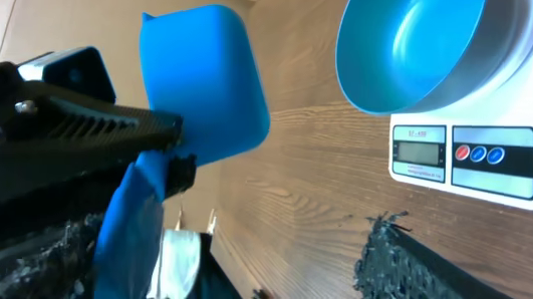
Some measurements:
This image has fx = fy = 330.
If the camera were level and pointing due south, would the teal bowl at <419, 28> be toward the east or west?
west
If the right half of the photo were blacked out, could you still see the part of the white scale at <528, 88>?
no
